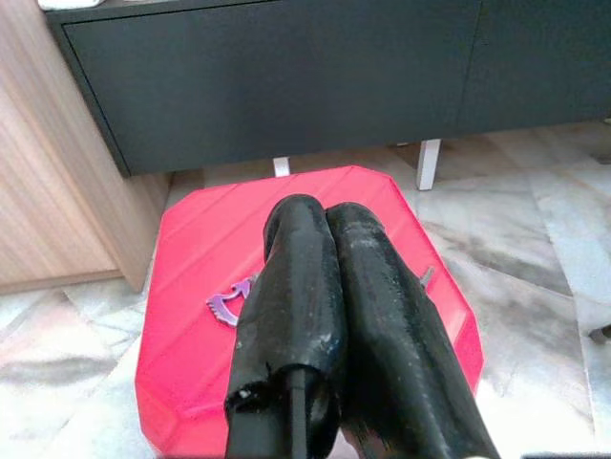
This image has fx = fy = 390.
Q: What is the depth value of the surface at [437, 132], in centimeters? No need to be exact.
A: 88 centimeters
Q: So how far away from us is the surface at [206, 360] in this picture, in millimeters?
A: 285 millimeters
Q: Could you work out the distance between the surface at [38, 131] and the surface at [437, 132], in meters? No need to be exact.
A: 0.79 meters
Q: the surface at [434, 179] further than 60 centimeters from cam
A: Yes
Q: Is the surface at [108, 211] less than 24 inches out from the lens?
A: No
